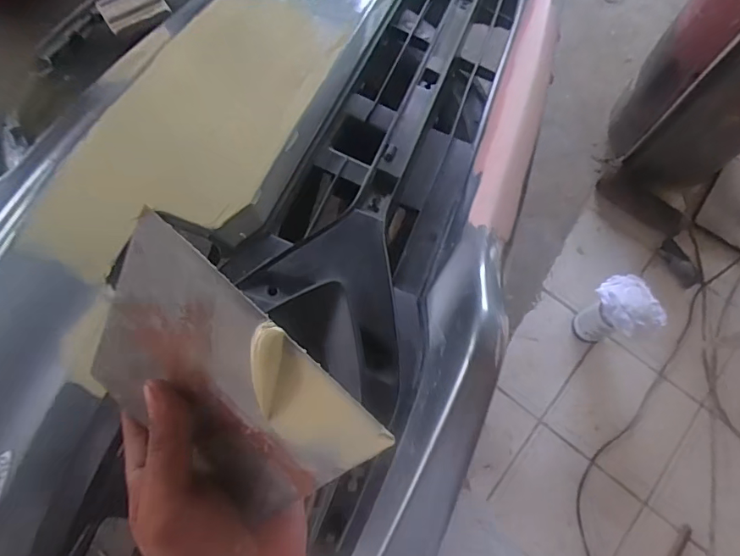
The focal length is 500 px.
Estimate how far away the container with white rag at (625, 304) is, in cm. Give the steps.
Edge pixels: (572, 319), (666, 319)
Real size: about 23.8 cm
Size in pixels = 666 - 572 = 94 px
Distance = focal length * real size / size in pixels = 500 * 23.8 / 94 = 126.6 cm
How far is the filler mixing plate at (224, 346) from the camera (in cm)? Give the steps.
Edge pixels: (139, 216), (389, 448)
Real size: about 15.5 cm
Size in pixels = sqrt((389 - 139)^2 + (448 - 216)^2) = 341 px
Distance = focal length * real size / size in pixels = 500 * 15.5 / 341 = 22.7 cm
